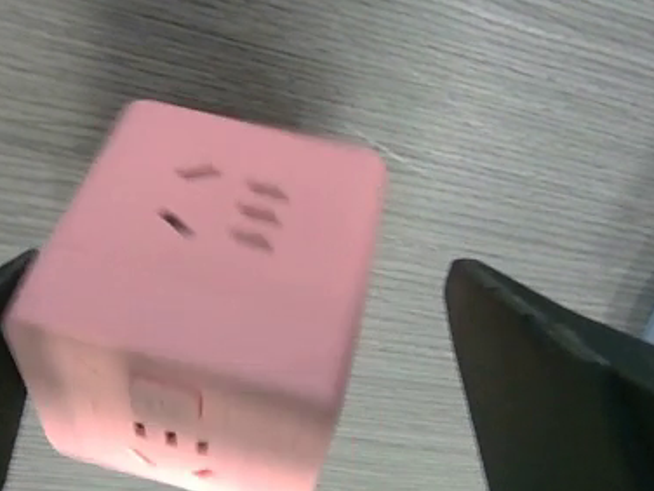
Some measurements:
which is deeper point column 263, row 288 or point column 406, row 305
point column 406, row 305
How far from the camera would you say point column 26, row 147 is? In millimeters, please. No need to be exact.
167
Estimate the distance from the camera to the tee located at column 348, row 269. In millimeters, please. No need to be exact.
Not in frame.
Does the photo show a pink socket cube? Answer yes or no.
Yes.
